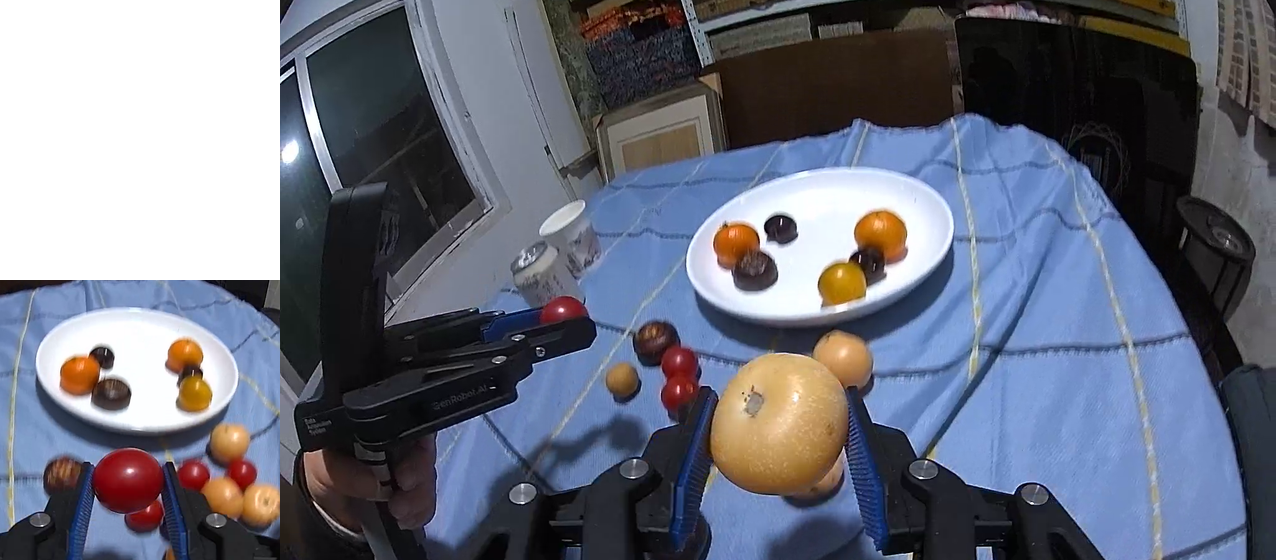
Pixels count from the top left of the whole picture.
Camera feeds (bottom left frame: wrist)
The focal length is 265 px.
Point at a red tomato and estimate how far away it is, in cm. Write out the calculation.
Location: (129, 479)
Endpoints: (93, 485), (163, 476)
Span in pixels = √((163 - 93)² + (485 - 476)²) = 71 px
True span ≈ 3.0 cm
Depth = focal length · true span / span in pixels = 265 · 3.0 / 71 = 11.2 cm
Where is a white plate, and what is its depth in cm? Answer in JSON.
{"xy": [140, 329], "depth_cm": 41.7}
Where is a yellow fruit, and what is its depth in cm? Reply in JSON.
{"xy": [194, 393], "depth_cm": 28.1}
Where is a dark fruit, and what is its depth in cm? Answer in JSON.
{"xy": [62, 473], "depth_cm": 21.8}
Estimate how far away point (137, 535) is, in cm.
20.5
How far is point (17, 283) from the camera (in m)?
1.113
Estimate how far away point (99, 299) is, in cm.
51.4
